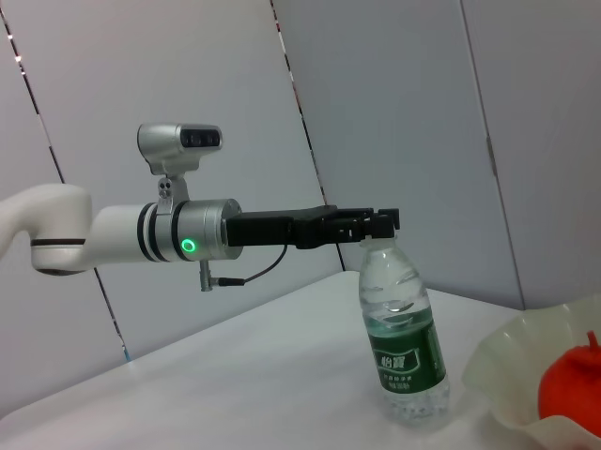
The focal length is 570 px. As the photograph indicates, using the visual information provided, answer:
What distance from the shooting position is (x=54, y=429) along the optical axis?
68.7 cm

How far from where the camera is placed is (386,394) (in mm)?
510

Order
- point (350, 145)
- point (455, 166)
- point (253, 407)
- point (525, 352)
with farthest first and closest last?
point (350, 145)
point (455, 166)
point (253, 407)
point (525, 352)

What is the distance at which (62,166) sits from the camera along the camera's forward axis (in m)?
0.817

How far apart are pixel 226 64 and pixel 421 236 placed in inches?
16.23

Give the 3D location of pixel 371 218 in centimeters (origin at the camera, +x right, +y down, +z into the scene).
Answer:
(5.4, -0.6, 47.1)

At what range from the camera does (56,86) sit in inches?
31.75

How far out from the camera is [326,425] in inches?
21.06

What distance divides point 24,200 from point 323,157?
0.527 meters

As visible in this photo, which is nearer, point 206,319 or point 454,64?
point 454,64

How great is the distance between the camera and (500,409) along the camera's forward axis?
1.401ft

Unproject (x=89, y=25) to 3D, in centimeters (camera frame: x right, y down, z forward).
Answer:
(-31.0, -28.8, 82.2)

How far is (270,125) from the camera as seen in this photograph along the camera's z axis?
95.4 centimetres

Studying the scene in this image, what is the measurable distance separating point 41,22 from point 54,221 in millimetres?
389

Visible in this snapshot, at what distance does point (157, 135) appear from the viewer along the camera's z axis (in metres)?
0.502

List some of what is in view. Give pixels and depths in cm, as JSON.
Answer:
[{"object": "bottle", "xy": [404, 342], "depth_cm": 47.8}, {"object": "orange", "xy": [568, 388], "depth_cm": 40.5}]

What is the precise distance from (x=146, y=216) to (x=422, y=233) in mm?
434

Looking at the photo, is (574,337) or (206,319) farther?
(206,319)
